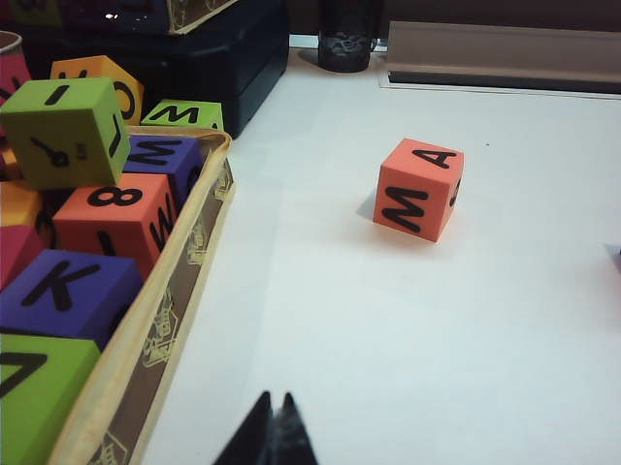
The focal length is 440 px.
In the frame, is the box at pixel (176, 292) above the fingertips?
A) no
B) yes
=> B) yes
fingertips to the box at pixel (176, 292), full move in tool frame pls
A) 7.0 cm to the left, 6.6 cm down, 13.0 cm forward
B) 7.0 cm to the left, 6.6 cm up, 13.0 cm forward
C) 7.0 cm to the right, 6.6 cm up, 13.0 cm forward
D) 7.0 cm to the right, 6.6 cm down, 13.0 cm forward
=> A) 7.0 cm to the left, 6.6 cm down, 13.0 cm forward
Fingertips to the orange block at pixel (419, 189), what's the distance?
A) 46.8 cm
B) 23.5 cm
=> B) 23.5 cm
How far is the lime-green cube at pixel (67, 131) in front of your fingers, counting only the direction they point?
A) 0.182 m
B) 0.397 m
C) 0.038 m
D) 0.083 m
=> A) 0.182 m
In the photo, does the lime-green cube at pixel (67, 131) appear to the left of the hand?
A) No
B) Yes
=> B) Yes
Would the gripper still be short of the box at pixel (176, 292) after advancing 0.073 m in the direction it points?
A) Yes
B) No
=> A) Yes
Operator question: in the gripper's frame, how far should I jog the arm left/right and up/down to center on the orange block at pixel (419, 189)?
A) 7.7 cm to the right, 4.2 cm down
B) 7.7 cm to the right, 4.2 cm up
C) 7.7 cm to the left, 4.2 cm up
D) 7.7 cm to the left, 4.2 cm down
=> A) 7.7 cm to the right, 4.2 cm down
